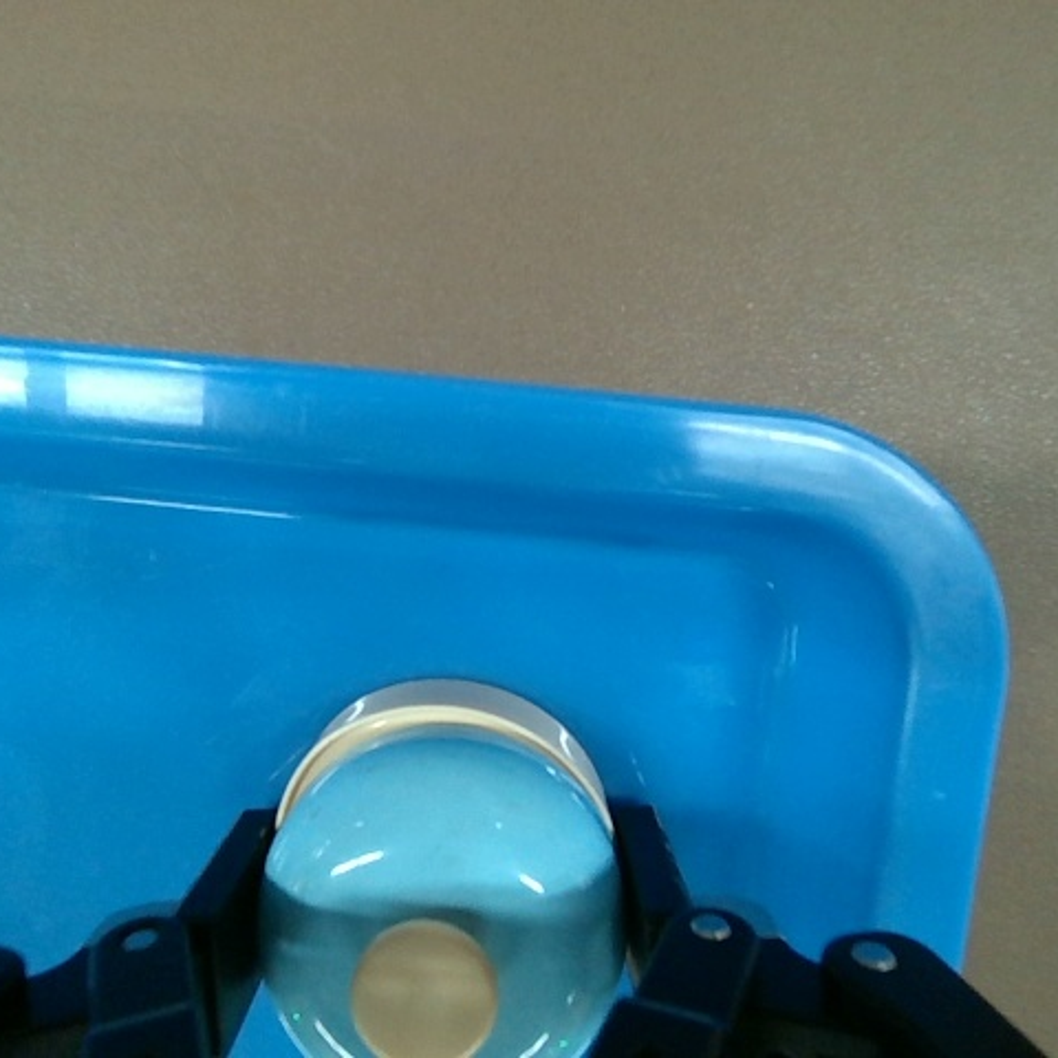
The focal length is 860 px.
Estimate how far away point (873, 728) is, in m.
0.127
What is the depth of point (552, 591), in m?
0.150
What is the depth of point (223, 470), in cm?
13.6
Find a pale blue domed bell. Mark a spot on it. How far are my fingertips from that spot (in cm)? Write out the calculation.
Where the fingertips would meet: pixel (447, 843), depth ≈ 16.4 cm
Pale blue domed bell: pixel (444, 871), depth ≈ 12.1 cm
Forward = object depth − fingertip depth = 12.1 − 16.4 = -4.3 cm
Right of the fingertips ≈ 0.2 cm
Down from the fingertips ≈ -1.2 cm
Distance = √(forward² + right² + down²) = √((-4.3)² + 0.2² + (-1.2)²) = 4.5 cm
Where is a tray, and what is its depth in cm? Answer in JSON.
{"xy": [457, 554], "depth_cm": 15.0}
